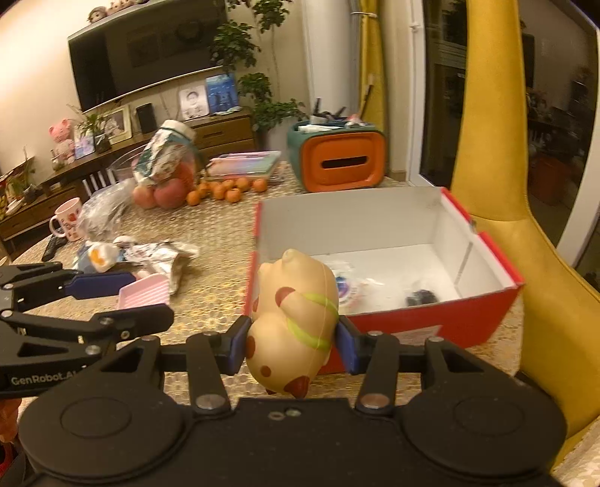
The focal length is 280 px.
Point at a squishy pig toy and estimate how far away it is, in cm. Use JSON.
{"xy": [296, 315], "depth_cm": 11.7}
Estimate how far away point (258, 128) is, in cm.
160.7
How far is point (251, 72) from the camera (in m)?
1.57
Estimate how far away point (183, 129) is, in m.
0.58
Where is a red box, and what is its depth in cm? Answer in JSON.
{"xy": [431, 326], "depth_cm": 23.3}
